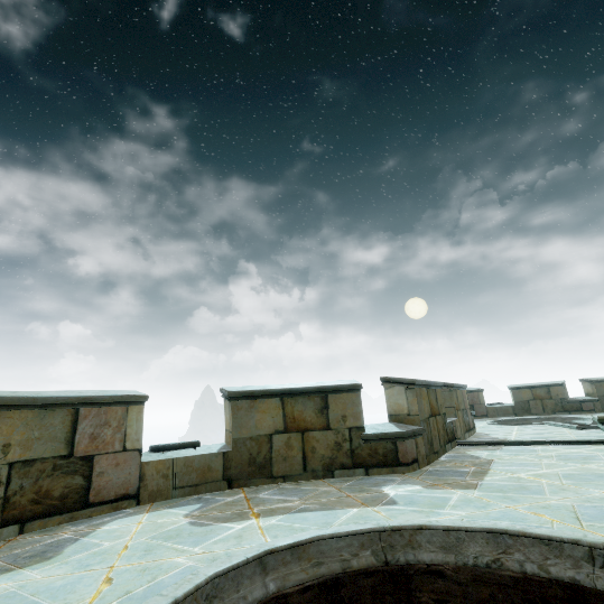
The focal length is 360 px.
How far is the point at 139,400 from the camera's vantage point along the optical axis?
495 cm

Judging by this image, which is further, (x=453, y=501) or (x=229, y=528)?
(x=453, y=501)

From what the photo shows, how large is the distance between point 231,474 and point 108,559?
8.56ft

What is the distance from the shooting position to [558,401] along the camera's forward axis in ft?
57.2

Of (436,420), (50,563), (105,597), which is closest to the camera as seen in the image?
(105,597)

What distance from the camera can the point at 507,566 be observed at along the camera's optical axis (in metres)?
2.79

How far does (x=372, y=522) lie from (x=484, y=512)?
3.88ft

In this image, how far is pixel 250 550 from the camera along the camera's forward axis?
2769 mm

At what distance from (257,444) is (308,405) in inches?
40.8

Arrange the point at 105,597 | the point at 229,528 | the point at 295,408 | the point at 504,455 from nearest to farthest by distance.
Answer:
the point at 105,597 < the point at 229,528 < the point at 295,408 < the point at 504,455

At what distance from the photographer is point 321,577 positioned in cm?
287

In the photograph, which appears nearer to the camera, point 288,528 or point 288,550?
point 288,550

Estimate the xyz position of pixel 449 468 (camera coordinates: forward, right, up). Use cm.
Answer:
(588, 237, -273)

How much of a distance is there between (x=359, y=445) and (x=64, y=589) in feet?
14.1

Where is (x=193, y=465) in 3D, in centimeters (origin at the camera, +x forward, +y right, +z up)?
(518, -160, -243)

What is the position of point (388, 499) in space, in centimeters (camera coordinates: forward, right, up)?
(427, 101, -235)

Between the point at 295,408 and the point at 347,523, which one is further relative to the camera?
the point at 295,408

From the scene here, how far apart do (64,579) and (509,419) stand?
56.6 ft

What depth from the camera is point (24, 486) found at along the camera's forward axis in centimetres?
381

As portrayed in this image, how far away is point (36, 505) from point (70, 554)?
3.99 ft

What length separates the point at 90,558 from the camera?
9.67ft

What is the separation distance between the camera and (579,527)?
10.0 feet

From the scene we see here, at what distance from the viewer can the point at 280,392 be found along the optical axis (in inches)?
233
